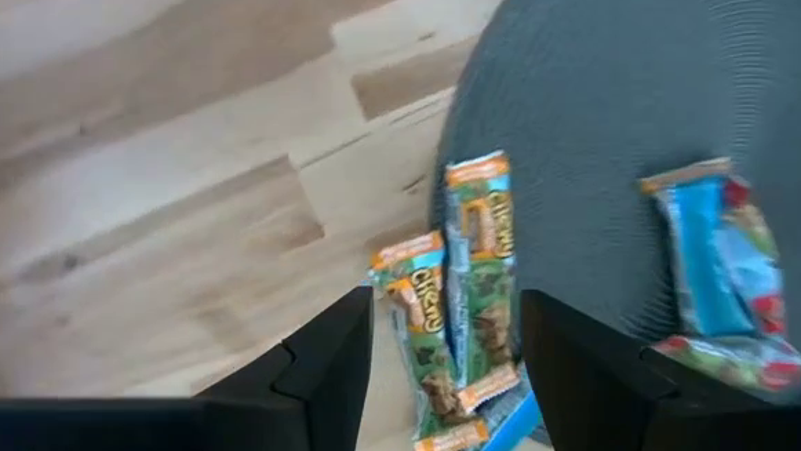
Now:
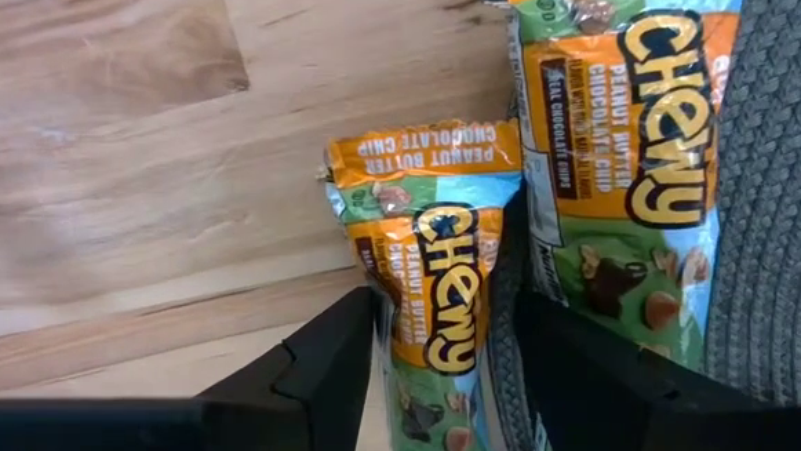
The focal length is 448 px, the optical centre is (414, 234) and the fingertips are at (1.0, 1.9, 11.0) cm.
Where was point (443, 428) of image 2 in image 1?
[435, 355]
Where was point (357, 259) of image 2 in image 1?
[388, 298]
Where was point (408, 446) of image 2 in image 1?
[422, 369]
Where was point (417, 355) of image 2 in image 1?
[420, 328]
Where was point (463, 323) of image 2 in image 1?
[435, 311]
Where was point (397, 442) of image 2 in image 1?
[416, 369]
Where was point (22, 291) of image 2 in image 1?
[220, 349]
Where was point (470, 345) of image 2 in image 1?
[440, 319]
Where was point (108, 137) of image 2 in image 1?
[260, 269]
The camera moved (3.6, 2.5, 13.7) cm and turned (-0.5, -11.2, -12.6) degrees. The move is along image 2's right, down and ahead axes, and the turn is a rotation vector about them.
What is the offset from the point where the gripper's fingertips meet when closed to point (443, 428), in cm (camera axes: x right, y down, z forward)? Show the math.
In image 1: (435, 355)
Lens distortion: small
With the camera's turn undone = (435, 355) rotated by (0.5, 11.2, 12.6) degrees = (496, 365)
Shift in y = 365 - 428 = -63 px
Pixels from centre = 365 - 234 = 131 px
Depth = (focal length × move down - pixels from centre × move ahead) / shift = (448 × 2.5 - 131 × 13.7) / (-63) = (1120 - 1794.7) / (-63) = -674.7 / (-63) = 10.7 cm
Right of the camera = (x - centre x) × depth / focal length = (443 - 414) × 10.7 / 448 = 0.7 cm
Down from the camera = (y - centre y) × depth / focal length = (428 - 234) × 10.7 / 448 = 4.6 cm
From the fingertips = (right, down, depth) - fingertips = (0.7, 4.6, 10.7) - (1.0, 1.9, 11.0) = (-0.3, 2.7, -0.3) cm
Would the fingertips close on that exact spot? no
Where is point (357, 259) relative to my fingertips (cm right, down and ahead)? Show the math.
In image 1: (388, 298)
Lens distortion: small
With the camera's turn undone = (388, 298) rotated by (0.5, 11.2, 12.6) degrees = (462, 297)
Shift in x = 462 - 357 = 105 px
Pixels from centre = 462 - 414 = 48 px
Depth = (focal length × move right - pixels from centre × move ahead) / shift = (448 × 3.6 - 48 × 13.7) / 105 = (1612.8 - 657.6) / 105 = 955.2 / 105 = 9.1 cm
Right of the camera = (x - centre x) × depth / focal length = (357 - 414) × 9.1 / 448 = -1.2 cm
Down from the camera = (y - centre y) × depth / focal length = (259 - 234) × 9.1 / 448 = 0.5 cm
From the fingertips = (right, down, depth) - fingertips = (-1.2, 0.5, 9.1) - (1.0, 1.9, 11.0) = (-2.2, -1.4, -1.9) cm
Would the fingertips close on that exact spot? no
